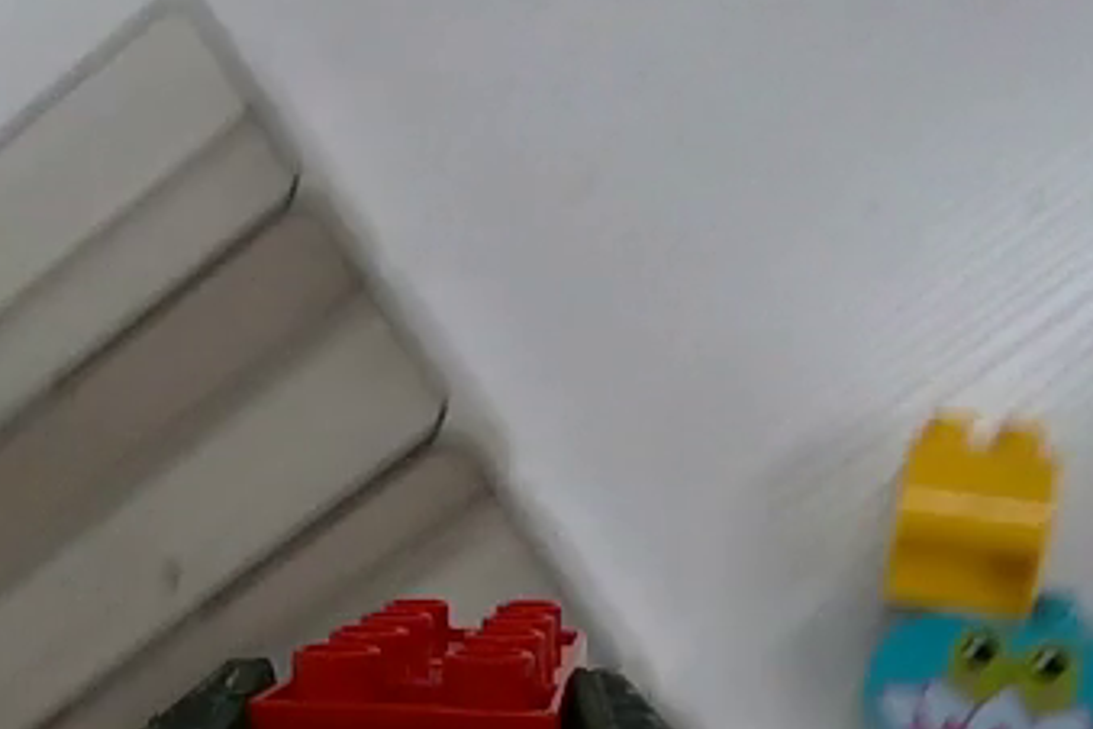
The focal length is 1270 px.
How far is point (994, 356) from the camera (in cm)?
33.1
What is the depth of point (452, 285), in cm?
38.1
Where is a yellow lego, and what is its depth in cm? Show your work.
Pixel: (978, 501)
Edges: (960, 609), (986, 444)
Size in pixels = √((986 - 960)² + (609 - 444)²) = 167 px
Physical size ≈ 3.8 cm
Distance = focal length · physical size / size in pixels = 1270 · 3.8 / 167 = 28.9 cm
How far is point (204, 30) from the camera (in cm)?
42.1
